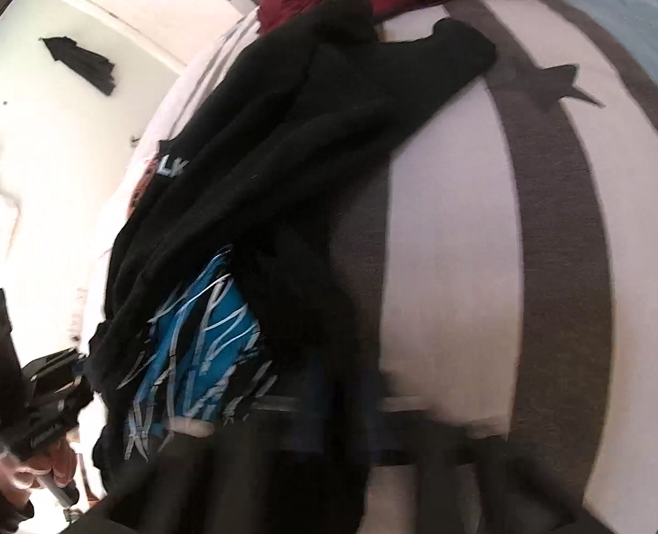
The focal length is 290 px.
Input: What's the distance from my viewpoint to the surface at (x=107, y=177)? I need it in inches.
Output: It's 56 in away.
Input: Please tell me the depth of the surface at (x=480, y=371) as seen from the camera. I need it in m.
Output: Somewhere near 0.10 m.
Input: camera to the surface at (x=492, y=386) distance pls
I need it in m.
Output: 0.09 m, roughly.
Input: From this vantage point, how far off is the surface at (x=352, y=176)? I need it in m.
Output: Somewhere near 0.15 m.
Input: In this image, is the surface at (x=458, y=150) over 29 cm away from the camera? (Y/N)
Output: N
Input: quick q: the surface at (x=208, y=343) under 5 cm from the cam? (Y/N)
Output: N
